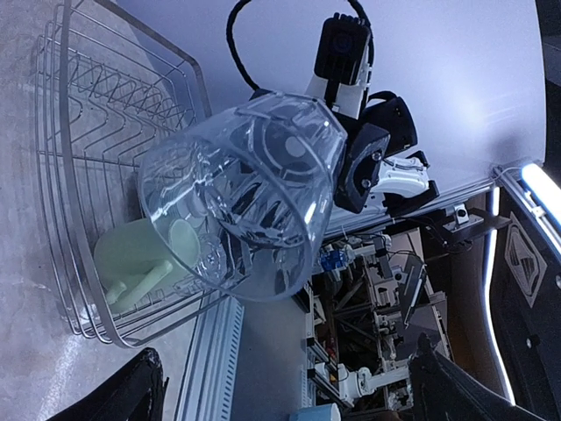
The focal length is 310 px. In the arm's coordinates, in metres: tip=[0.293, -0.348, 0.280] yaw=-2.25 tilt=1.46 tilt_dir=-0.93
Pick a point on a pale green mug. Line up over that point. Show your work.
Pale green mug: pixel (135, 262)
Where the gripper would land: (7, 370)
Offset right in the image ≈ 0.048 m
Offset up in the image ≈ 0.141 m
Image right, in the arm's axes = (cos(yaw), sin(yaw)) = (cos(-2.25), sin(-2.25)) = (-0.628, -0.778)
Image up, in the arm's axes = (-sin(yaw), cos(yaw)) = (0.778, -0.628)
Move = offset right × image right + offset up × image up = 0.048 × (-0.628, -0.778) + 0.141 × (0.778, -0.628) = (0.080, -0.126) m
Goal = tip + move = (0.293, -0.348) + (0.080, -0.126) = (0.373, -0.474) m
Distance to move = √(0.080² + (-0.126)²) = 0.149 m
Lined up already (within 0.02 m)? 0.149 ≥ 0.02, so no
